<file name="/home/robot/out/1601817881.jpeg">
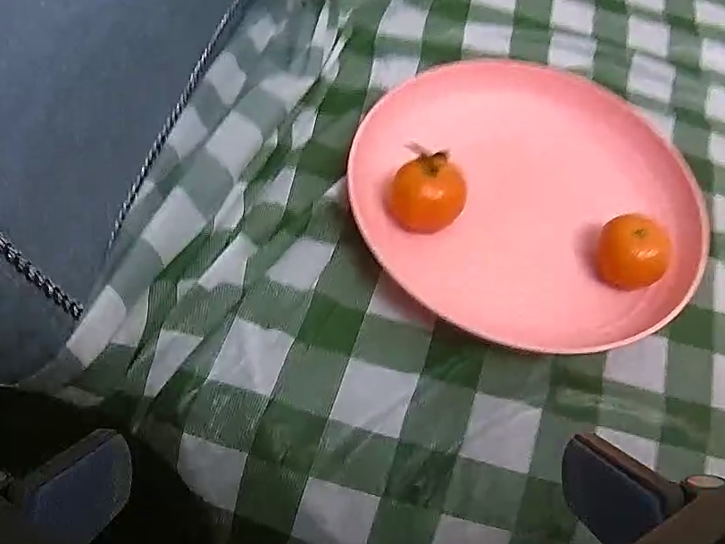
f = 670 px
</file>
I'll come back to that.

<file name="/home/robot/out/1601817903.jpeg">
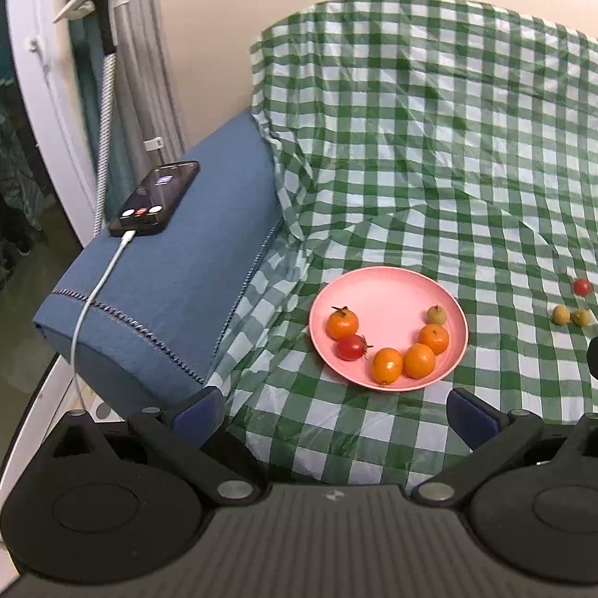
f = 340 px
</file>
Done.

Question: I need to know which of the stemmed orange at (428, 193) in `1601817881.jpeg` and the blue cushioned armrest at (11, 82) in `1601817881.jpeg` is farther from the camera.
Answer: the stemmed orange

